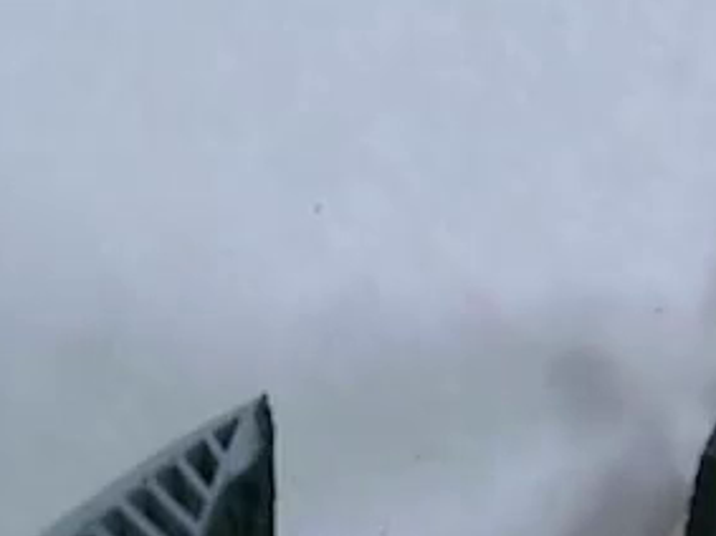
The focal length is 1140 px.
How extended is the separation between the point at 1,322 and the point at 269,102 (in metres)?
0.05

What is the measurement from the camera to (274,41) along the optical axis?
0.504 feet

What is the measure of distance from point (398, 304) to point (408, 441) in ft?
0.06

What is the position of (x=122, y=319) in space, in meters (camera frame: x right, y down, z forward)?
(-0.032, 0.007, 0.154)

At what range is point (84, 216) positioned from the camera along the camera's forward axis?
155mm

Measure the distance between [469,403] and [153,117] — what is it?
2.25 inches

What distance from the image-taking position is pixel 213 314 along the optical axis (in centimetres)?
15.3

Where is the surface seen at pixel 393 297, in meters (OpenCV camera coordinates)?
(0.005, 0.004, 0.151)

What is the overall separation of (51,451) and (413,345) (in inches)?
2.00

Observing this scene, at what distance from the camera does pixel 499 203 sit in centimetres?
15.0

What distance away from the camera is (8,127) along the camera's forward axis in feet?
0.51

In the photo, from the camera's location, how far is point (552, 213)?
0.490ft

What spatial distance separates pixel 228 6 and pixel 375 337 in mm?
49

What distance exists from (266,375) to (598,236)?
4.7cm

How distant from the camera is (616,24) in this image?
150mm

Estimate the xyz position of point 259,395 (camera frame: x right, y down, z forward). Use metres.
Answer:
(-0.013, 0.017, 0.152)

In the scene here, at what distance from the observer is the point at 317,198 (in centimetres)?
15.2

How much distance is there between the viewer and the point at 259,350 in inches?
5.99
